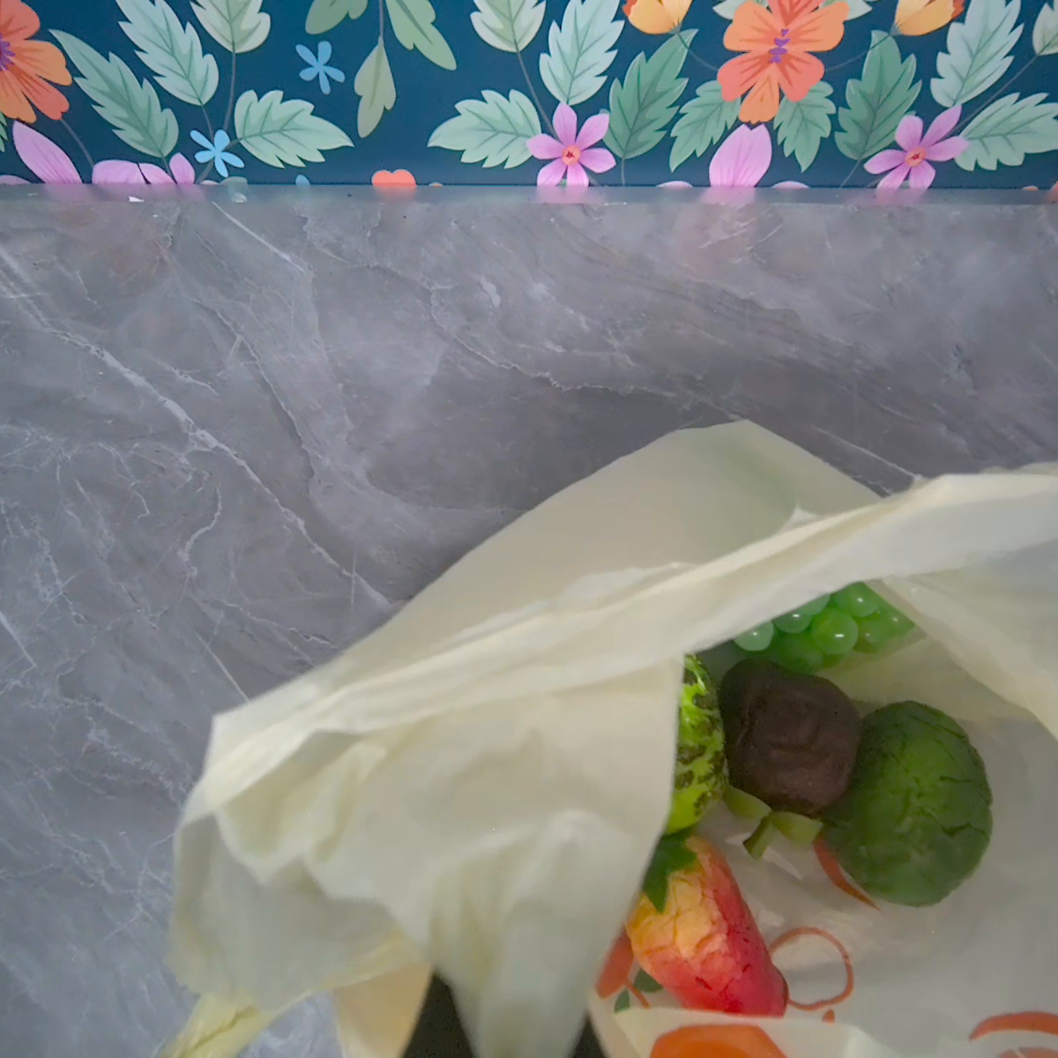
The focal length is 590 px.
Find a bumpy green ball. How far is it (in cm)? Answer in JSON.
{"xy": [908, 828], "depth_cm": 21.9}
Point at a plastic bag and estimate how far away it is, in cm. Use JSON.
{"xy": [462, 868], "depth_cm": 8.5}
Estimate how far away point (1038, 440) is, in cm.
33.9
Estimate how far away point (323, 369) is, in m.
0.361
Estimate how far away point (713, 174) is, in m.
0.436
